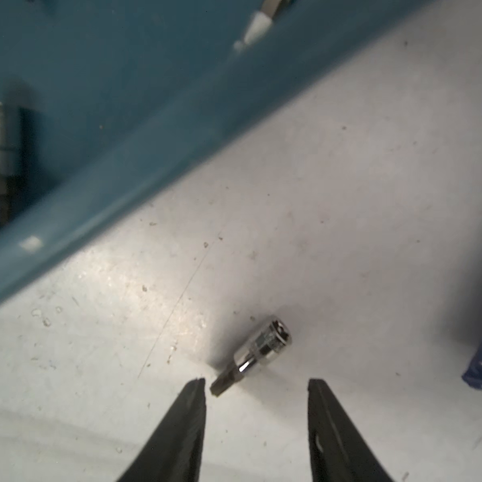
Is it a move to the right to line the TCP up with the storage box at x=130, y=105? Format: JSON Answer: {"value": false}
Along the gripper frame's vertical axis, how far is the storage box at x=130, y=105 from where the gripper points? Measure in centimeters. Format: JSON Use signs: + is down. Answer: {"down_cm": -8.6}
